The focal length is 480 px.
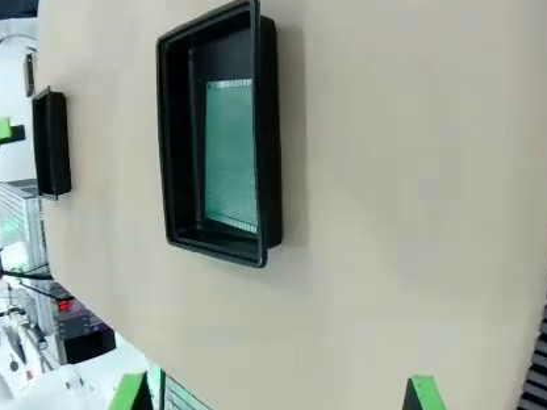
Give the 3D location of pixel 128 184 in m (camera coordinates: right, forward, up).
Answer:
(-0.175, 0.551, 0.027)

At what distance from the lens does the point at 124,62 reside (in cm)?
52.9

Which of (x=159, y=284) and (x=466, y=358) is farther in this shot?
(x=159, y=284)

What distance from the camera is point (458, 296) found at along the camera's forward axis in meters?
0.245

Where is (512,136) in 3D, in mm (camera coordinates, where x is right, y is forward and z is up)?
(119, 213, 37)

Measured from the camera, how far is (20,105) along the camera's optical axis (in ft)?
10.053

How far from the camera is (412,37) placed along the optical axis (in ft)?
0.819

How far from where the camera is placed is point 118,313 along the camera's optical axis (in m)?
0.632

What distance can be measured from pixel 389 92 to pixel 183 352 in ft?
1.203

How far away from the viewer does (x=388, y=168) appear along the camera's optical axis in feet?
0.896

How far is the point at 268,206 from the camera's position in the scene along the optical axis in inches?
12.95

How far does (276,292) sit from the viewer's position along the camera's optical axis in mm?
363

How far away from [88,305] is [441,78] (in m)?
0.682

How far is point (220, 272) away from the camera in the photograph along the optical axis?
42.0cm

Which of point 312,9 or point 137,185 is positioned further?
point 137,185

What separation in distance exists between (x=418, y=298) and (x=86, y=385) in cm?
76.7

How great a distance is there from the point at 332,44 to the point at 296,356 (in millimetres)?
232

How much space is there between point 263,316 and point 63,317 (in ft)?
5.999

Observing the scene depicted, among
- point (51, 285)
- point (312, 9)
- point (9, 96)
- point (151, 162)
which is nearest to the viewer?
point (312, 9)

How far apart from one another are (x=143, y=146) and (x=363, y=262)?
1.020 feet

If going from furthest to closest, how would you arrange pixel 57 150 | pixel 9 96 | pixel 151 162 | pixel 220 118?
pixel 9 96, pixel 57 150, pixel 151 162, pixel 220 118

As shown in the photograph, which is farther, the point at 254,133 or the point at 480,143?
the point at 254,133

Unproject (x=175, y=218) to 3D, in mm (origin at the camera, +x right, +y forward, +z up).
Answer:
(-88, 418, -12)
